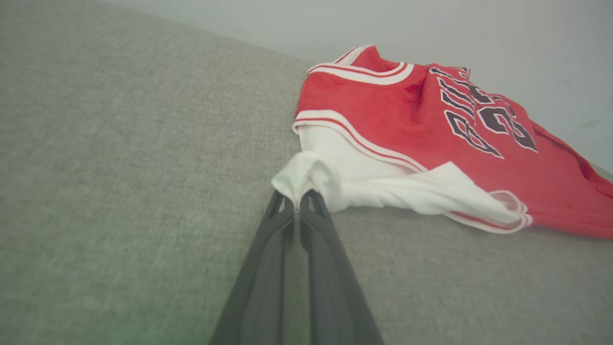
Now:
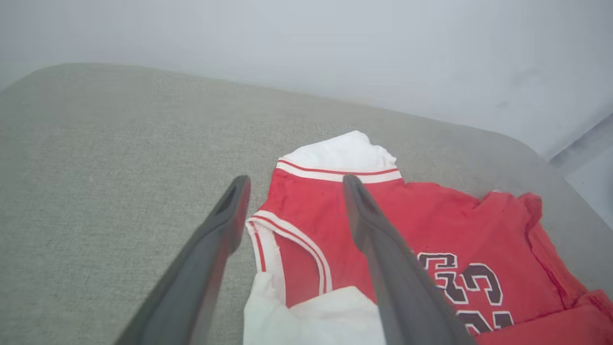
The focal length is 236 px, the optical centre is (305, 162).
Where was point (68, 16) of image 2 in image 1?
out of view
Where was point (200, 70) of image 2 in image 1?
[231, 34]
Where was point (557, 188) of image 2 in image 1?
out of view
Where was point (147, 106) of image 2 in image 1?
[112, 85]
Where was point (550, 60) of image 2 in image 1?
out of view
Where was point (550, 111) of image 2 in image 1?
out of view
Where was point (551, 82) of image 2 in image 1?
out of view
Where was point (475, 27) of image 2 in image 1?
out of view
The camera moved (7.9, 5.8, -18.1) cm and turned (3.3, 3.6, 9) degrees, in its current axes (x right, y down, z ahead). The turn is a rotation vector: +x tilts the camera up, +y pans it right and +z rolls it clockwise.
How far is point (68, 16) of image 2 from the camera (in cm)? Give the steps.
In image 1: out of view, so can't triangulate
Depth by eye ≈ 47.3 cm
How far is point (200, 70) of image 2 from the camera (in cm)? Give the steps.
In image 1: (231, 34)
Lens distortion: small
Corrected for the turn = (231, 34) rotated by (-3.3, -3.6, -9) degrees = (199, 62)
Parallax in y = 62 - 70 = -8 px, too small to triangulate
Depth by eye ≈ 58.3 cm
